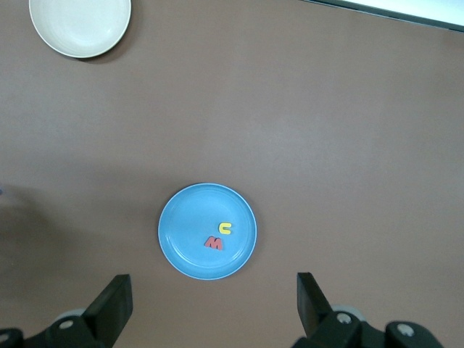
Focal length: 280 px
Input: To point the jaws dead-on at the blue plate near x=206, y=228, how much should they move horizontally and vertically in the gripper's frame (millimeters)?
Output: Go 40 millimeters left and 97 millimeters down.
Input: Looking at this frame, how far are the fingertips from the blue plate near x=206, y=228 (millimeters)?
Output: That's about 420 millimeters.
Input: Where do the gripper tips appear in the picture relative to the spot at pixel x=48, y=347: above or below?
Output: In the picture, the gripper tips are above the spot at pixel x=48, y=347.
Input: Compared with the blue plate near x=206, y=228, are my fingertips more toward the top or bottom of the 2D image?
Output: The fingertips are closer to the bottom edge than the blue plate near x=206, y=228.
